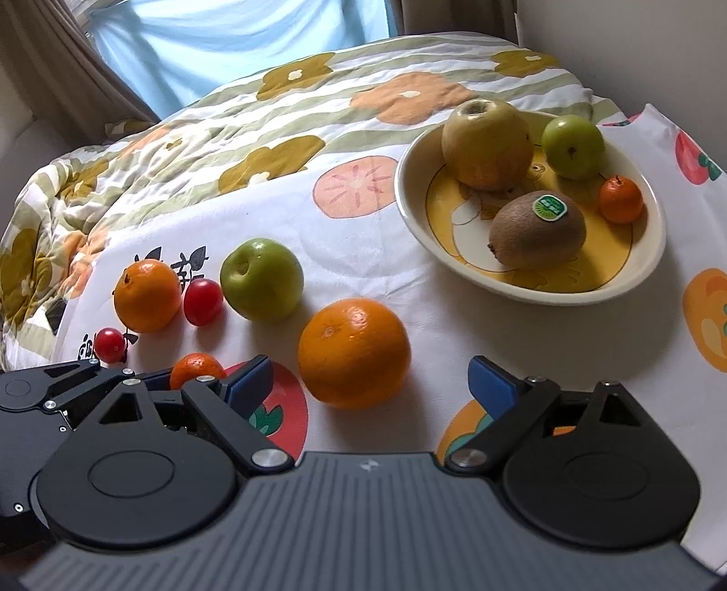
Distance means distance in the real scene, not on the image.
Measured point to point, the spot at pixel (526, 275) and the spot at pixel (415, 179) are 11 cm apart.
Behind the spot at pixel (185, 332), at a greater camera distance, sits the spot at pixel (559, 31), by 55 cm.
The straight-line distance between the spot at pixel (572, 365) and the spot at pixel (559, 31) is 122 cm.
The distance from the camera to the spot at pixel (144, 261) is 23 cm.
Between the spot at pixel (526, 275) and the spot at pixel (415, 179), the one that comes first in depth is the spot at pixel (526, 275).
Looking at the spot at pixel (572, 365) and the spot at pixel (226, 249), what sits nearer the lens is the spot at pixel (572, 365).
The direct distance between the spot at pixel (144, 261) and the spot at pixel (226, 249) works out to 7 cm.
